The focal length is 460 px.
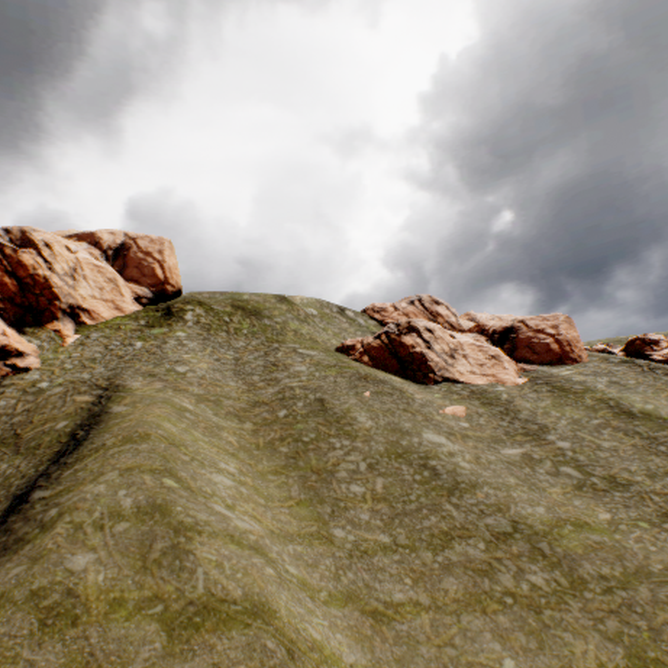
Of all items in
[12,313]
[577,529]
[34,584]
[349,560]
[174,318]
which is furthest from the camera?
[174,318]

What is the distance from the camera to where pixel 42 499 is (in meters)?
18.5

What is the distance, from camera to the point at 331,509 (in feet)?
73.0

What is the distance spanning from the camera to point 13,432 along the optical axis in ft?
97.5

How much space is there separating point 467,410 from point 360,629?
22811 mm

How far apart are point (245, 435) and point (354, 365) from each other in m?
16.2

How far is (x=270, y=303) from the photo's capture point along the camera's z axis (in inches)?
2382

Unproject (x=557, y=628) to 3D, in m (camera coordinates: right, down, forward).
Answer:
(8.07, 10.67, 16.04)

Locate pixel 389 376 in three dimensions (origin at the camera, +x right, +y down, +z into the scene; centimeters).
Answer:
(510, 400, 4239)

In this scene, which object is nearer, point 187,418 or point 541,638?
point 541,638

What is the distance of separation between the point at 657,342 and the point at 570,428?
25.4 meters

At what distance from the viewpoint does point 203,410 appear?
31177mm

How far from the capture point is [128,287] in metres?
54.7

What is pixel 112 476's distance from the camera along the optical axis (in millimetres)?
18510

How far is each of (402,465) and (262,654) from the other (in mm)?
14958

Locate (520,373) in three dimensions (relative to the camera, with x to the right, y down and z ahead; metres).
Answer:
(17.92, 3.88, 43.81)

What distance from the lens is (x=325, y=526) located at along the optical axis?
20.7 m

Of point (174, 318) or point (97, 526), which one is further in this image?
point (174, 318)

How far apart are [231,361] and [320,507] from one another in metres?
24.1

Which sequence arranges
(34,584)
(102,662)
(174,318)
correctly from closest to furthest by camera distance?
(102,662)
(34,584)
(174,318)

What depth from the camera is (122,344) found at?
44.5m

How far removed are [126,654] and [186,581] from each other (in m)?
2.47

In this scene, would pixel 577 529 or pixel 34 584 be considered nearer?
pixel 34 584
